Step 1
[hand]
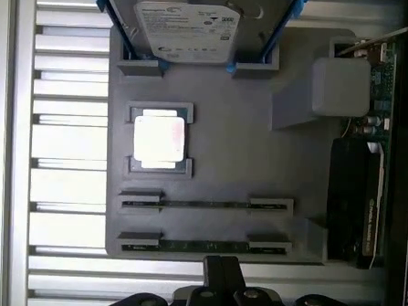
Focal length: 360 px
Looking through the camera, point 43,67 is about 12.6 in away.
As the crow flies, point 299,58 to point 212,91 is 3.2 in.
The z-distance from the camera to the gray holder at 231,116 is 12.4 in.
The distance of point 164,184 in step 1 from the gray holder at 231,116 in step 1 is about 3.3 in.
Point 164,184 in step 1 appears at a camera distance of 12.4 in.
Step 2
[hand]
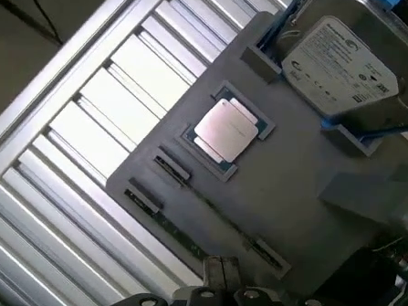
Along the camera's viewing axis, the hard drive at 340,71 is 9.0 in out.
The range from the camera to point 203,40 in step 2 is 12.4 in.
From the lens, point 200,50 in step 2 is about 12.4 in away.
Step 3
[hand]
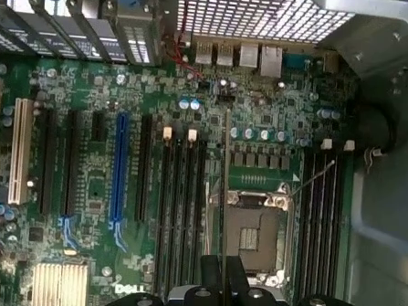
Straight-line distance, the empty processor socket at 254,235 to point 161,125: 4.9 in.
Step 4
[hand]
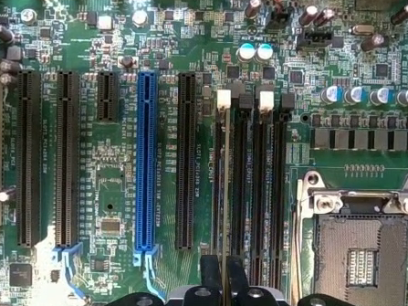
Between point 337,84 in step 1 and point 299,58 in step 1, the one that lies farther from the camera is point 299,58 in step 1.
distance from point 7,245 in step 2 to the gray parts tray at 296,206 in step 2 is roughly 10.1 in
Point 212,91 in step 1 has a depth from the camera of 12.4 in.
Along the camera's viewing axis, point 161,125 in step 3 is 12.2 in out.
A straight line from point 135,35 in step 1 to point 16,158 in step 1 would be 6.6 in long.
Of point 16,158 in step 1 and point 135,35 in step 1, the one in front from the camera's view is point 135,35 in step 1.
